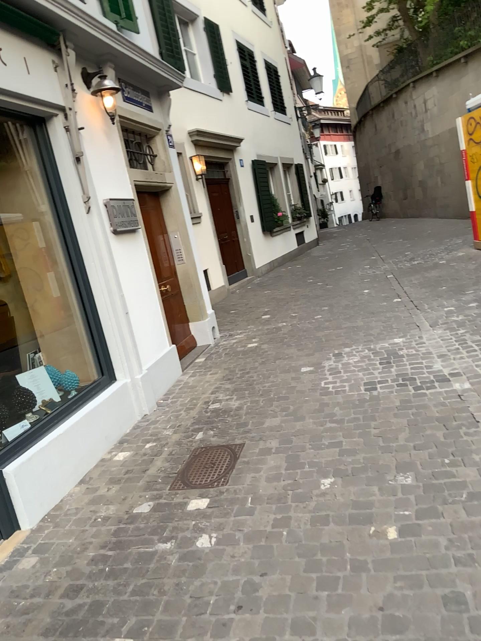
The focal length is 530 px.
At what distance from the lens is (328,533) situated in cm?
235

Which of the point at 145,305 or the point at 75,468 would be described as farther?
the point at 145,305

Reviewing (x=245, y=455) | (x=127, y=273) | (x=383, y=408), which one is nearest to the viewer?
(x=245, y=455)

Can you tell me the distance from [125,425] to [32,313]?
1217 mm

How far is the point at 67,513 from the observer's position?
2.98 meters

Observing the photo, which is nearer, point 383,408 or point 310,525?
point 310,525

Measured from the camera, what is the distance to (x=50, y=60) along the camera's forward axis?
12.3ft

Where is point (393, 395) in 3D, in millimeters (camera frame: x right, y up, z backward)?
(1059, -537, -3719)

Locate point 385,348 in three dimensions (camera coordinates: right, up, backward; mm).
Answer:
(1292, -263, -4773)

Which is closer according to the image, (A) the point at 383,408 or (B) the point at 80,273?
(A) the point at 383,408

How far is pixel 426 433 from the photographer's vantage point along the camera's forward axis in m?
3.08

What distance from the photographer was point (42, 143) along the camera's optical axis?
12.6ft

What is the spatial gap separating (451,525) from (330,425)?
126cm

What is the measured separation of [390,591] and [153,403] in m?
2.87

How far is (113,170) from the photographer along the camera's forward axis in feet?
14.7

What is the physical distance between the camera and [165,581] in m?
2.24

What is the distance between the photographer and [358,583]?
2020 millimetres

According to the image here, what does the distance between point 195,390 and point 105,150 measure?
2.17 meters

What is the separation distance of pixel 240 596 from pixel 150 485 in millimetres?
1175

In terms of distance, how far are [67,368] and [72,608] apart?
2.35m

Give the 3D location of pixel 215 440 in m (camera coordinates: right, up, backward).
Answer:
(-0.17, -0.82, -3.57)

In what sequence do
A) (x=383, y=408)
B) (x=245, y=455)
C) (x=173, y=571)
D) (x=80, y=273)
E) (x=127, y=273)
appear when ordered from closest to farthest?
(x=173, y=571) → (x=245, y=455) → (x=383, y=408) → (x=80, y=273) → (x=127, y=273)

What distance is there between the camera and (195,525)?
2605 millimetres
